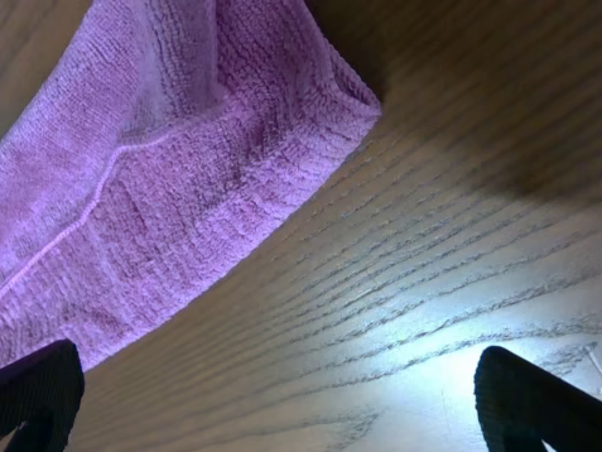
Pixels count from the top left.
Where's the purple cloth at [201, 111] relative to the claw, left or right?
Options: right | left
left
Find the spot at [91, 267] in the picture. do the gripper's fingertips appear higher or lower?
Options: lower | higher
lower
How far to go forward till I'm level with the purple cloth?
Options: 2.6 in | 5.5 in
2.6 in
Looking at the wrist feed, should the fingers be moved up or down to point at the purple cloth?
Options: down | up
up
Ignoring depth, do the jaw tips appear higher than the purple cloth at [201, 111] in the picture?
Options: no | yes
no
